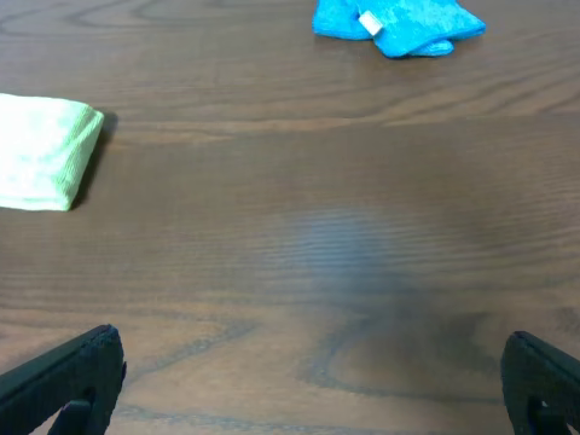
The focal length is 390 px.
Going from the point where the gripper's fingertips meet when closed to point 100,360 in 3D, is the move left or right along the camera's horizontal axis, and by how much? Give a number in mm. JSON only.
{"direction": "left", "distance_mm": 47}

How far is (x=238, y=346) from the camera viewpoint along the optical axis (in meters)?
0.274

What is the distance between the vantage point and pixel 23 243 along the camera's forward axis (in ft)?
1.135

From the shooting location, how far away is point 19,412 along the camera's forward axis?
68 mm

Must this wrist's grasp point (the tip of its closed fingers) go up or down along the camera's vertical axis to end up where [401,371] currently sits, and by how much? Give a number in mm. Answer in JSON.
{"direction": "down", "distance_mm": 66}

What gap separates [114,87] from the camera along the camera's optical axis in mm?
443

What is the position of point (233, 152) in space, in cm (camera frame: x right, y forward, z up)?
(-5.2, 36.9, 6.0)

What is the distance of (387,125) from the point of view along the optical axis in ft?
1.190

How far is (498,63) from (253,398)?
387 millimetres

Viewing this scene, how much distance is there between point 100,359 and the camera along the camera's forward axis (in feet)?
0.294

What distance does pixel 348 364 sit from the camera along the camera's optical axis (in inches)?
10.15

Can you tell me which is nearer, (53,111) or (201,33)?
(53,111)

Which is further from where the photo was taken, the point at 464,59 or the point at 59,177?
the point at 464,59

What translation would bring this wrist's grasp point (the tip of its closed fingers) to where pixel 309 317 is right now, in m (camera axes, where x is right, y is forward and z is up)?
(0.010, 0.183, -0.036)

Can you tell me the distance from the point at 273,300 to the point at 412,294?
10.0cm

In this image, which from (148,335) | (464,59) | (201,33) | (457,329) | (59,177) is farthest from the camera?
(201,33)

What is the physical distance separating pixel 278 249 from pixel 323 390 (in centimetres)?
10.8

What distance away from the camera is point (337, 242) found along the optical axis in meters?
0.306

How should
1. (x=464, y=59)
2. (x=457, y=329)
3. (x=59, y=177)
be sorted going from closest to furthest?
(x=457, y=329) < (x=59, y=177) < (x=464, y=59)

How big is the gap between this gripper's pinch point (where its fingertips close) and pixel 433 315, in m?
0.199

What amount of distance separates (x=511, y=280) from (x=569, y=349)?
54 mm

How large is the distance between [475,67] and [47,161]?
416 mm

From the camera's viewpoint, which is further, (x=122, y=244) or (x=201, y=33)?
(x=201, y=33)

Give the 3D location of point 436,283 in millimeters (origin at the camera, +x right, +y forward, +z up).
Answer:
(106, 278, -48)

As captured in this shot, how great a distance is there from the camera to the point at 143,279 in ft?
1.023

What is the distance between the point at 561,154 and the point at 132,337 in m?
0.374

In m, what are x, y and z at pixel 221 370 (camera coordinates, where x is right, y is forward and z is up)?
(-0.046, 0.267, -0.103)
